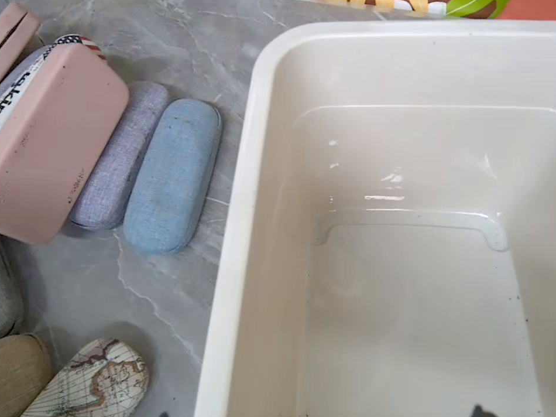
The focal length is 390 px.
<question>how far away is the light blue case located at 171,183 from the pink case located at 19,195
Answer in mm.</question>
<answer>Just about 118 mm.</answer>
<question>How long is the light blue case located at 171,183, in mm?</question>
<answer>I'd put the light blue case located at 171,183 at 157 mm.</answer>
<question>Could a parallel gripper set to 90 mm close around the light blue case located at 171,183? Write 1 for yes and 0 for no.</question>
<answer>1</answer>
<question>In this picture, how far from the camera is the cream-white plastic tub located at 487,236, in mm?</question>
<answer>It's about 356 mm away.</answer>
